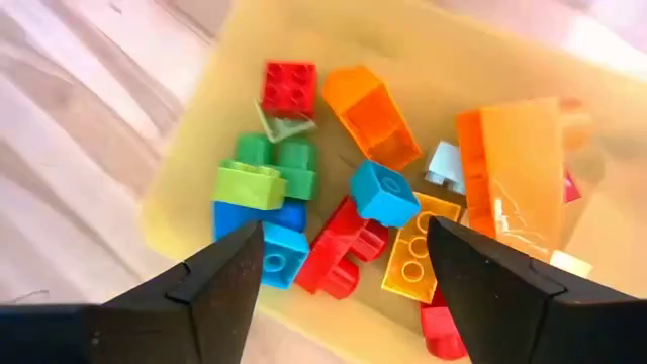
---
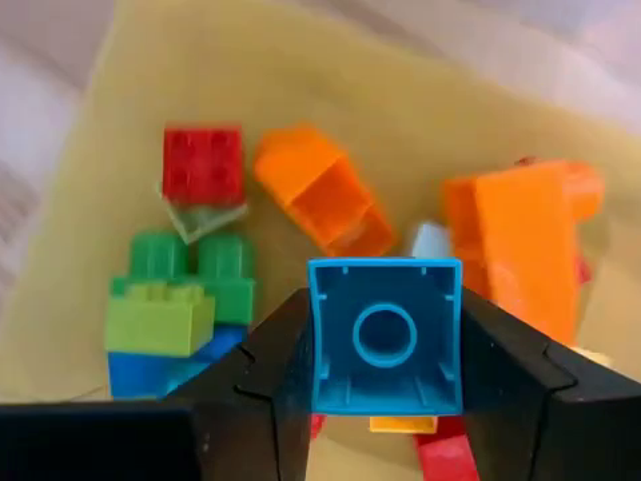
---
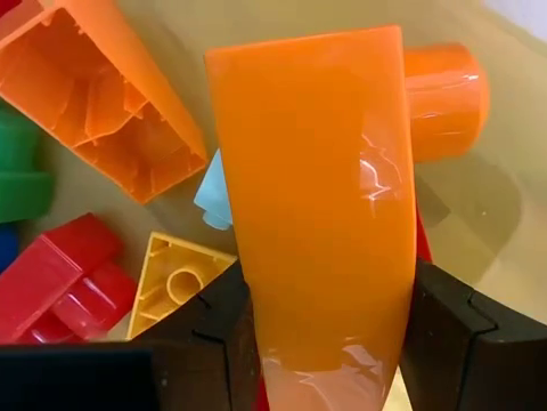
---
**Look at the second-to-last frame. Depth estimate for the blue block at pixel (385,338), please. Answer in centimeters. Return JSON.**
{"value_cm": 9.5}

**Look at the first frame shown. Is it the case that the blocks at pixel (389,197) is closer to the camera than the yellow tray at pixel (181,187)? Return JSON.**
{"value": true}

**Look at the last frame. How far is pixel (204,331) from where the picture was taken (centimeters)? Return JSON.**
{"value_cm": 6.2}

